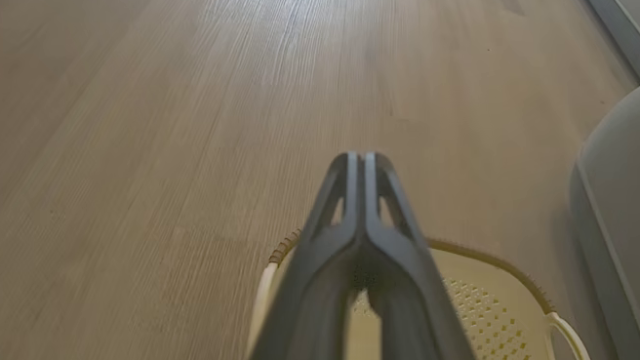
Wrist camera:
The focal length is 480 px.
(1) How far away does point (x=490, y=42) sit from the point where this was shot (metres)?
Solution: 1.112
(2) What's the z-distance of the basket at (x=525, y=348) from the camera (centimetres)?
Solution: 49.8
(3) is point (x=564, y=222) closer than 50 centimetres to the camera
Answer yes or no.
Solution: no
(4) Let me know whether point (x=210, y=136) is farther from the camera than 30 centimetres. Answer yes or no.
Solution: yes
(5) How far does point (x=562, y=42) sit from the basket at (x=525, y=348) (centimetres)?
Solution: 101.2
